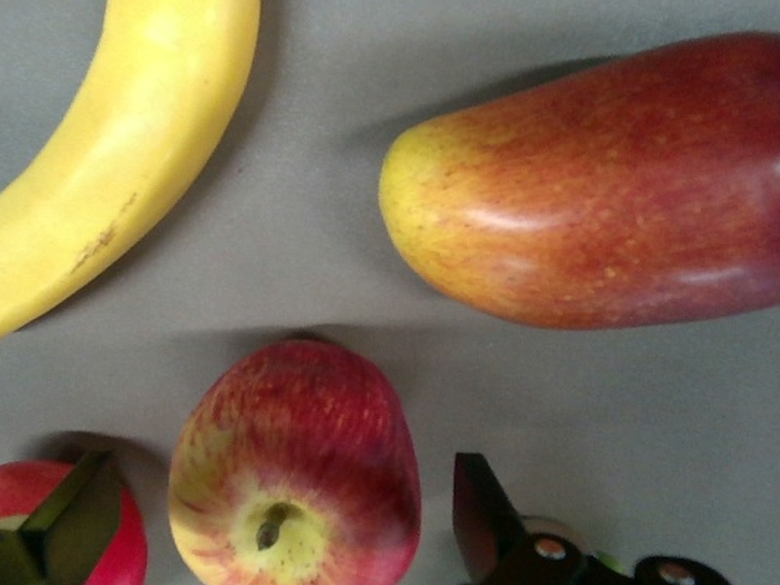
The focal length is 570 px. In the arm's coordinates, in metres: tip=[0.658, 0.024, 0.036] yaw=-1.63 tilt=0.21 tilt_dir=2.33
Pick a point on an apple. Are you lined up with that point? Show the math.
Apple: at (295, 503)
Going straight down, the gripper lands at: (286, 483)
Offset right in the image ≈ 0.007 m
Offset up in the image ≈ 0.009 m (as if seen from straight overhead; perspective puts the point's pixel below the landing spot)
Image right, in the arm's axes = (cos(yaw), sin(yaw)) = (cos(-1.63), sin(-1.63)) = (-0.059, -0.998)
Image up, in the arm's axes = (-sin(yaw), cos(yaw)) = (0.998, -0.059)
Move = offset right * image right + offset up * image up = 0.007 * (-0.059, -0.998) + 0.009 * (0.998, -0.059) = (0.009, -0.008) m
Goal = tip + move = (0.658, 0.024) + (0.009, -0.008) = (0.667, 0.016) m
Length of the move = sqrt(0.009^2 + (-0.008)^2) = 0.012 m
Lined up (within 0.02 m)? 0.012 < 0.02, so yes
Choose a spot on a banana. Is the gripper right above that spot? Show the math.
Banana: at (152, 108)
Going straight down, the gripper lands at: (286, 483)
Offset right in the image ≈ -0.030 m
Offset up in the image ≈ 0.104 m
Image right, in the arm's axes = (cos(yaw), sin(yaw)) = (cos(-1.63), sin(-1.63)) = (-0.059, -0.998)
Image up, in the arm's axes = (-sin(yaw), cos(yaw)) = (0.998, -0.059)
Move = offset right * image right + offset up * image up = -0.030 * (-0.059, -0.998) + 0.104 * (0.998, -0.059) = (0.106, 0.024) m
Goal = tip + move = (0.658, 0.024) + (0.106, 0.024) = (0.764, 0.048) m
Length of the move = sqrt(0.106^2 + 0.024^2) = 0.109 m
Lined up (within 0.02 m)? 0.109 >= 0.02, so no
